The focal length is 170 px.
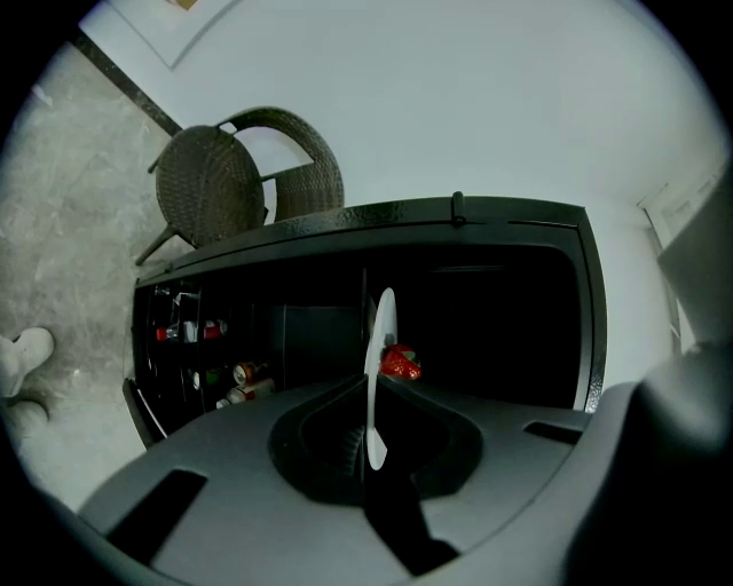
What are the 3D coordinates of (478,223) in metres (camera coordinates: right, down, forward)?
(0.066, -0.041, 0.089)

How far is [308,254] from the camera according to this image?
0.380ft

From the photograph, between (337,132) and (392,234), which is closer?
(392,234)

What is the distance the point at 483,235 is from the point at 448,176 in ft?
2.423

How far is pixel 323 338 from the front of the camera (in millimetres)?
387

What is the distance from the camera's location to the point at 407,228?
0.100m

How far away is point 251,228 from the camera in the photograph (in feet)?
1.787

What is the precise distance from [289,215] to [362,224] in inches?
24.07

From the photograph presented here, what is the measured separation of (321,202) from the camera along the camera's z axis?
57.3 centimetres

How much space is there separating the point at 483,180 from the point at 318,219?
84.9 centimetres

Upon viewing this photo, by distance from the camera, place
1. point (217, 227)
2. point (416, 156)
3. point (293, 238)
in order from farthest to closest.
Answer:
point (416, 156)
point (217, 227)
point (293, 238)

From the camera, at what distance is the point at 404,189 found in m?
0.646

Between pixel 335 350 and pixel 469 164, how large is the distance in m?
0.870

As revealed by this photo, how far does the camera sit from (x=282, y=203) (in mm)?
584

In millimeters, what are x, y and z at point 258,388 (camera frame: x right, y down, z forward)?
(-296, 260, 384)

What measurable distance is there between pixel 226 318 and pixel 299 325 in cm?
33.9

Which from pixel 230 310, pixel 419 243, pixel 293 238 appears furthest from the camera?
pixel 230 310

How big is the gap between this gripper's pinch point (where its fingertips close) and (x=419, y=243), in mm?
86

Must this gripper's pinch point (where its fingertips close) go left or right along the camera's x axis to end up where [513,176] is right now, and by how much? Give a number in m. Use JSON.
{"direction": "right", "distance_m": 0.653}

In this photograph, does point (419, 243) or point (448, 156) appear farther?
point (448, 156)

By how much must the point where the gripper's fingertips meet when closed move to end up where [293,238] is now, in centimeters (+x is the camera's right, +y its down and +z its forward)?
(-6.3, -9.3, 1.0)

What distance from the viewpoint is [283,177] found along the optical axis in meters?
0.571

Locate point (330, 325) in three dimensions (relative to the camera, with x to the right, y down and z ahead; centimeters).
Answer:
(-8.6, 7.6, 38.3)

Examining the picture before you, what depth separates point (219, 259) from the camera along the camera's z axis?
14.4cm

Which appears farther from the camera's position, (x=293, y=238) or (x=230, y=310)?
(x=230, y=310)

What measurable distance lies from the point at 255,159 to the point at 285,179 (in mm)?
169
